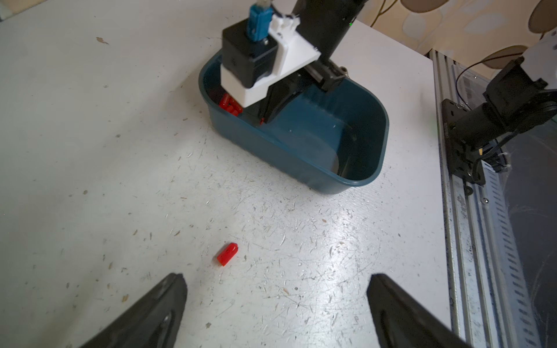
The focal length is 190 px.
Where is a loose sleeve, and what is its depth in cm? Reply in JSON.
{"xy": [227, 254], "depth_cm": 20.8}
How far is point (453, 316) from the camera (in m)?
0.248
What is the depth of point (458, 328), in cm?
24.2
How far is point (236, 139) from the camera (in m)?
0.256
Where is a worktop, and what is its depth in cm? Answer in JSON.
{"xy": [90, 151], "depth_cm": 22.4}
